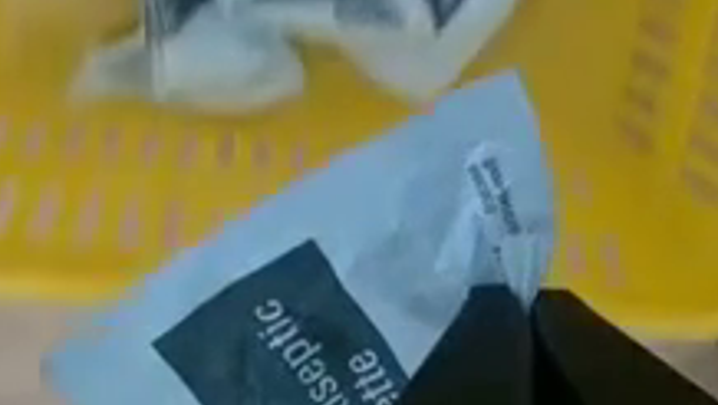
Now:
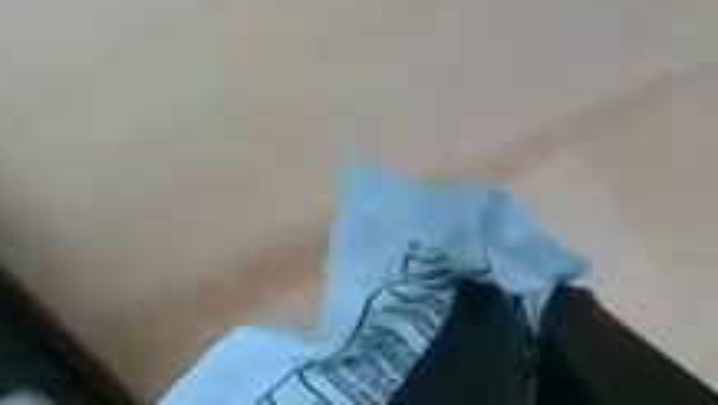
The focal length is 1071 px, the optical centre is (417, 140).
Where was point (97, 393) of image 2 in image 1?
out of view
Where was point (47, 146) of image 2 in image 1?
out of view
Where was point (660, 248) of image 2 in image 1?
out of view
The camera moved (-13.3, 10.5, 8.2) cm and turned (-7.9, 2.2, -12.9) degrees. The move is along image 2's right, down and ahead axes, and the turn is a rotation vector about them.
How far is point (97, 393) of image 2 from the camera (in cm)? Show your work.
In image 1: out of view, so can't triangulate
Depth by eye ≈ 23.1 cm
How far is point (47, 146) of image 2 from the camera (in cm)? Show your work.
In image 1: out of view, so can't triangulate
Depth by eye ≈ 20.7 cm
